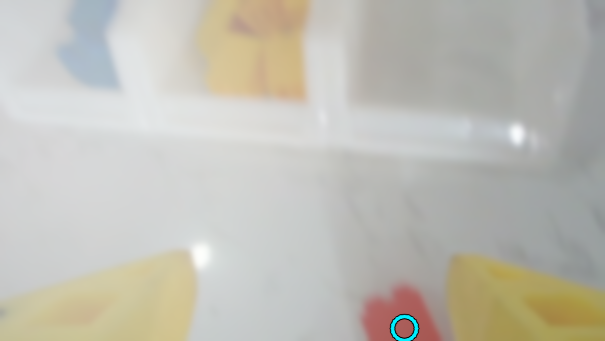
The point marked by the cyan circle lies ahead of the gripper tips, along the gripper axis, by 5.8 cm.
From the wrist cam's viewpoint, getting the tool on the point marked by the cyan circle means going down.
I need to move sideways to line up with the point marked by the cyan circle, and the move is 3.9 cm right.
